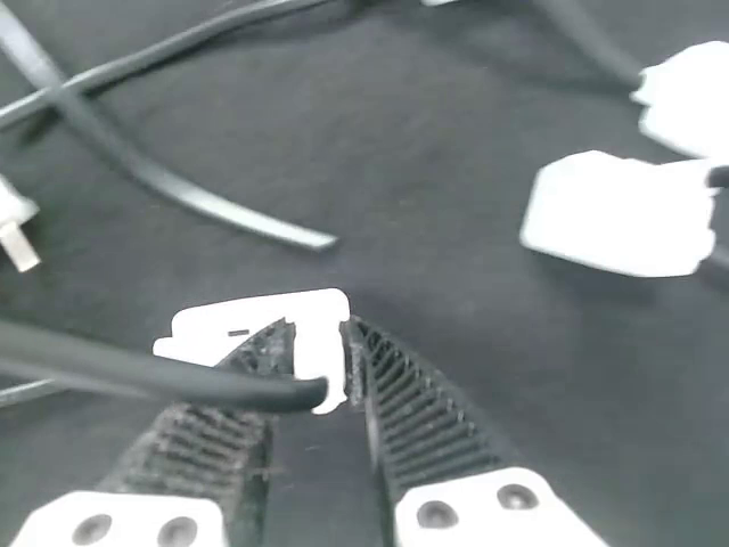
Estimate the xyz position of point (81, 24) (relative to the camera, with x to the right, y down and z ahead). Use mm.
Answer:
(-85, -74, 159)

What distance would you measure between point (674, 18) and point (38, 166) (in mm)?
223

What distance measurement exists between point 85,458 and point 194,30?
13.6 cm

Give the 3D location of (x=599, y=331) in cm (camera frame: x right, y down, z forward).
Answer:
(8.4, 2.3, 18.1)

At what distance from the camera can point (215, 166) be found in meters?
0.164

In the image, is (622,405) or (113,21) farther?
(622,405)

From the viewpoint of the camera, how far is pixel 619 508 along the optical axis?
180 millimetres

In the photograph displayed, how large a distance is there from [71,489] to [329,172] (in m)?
0.124

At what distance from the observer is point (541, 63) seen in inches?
7.12

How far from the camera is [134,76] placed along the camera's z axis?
0.161 meters

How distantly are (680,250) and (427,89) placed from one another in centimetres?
9.7

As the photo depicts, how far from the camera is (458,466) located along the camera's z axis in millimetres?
86

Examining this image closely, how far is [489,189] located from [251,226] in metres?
0.081

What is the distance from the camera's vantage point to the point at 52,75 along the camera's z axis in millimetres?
155

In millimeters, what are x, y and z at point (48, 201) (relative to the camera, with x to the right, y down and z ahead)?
(-93, -20, 157)

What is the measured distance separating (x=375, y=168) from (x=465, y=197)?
32 mm

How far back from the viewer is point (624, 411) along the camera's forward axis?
7.16 inches

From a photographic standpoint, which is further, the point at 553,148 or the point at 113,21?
the point at 553,148

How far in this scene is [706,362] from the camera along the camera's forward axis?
0.614ft

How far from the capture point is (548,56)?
181 mm
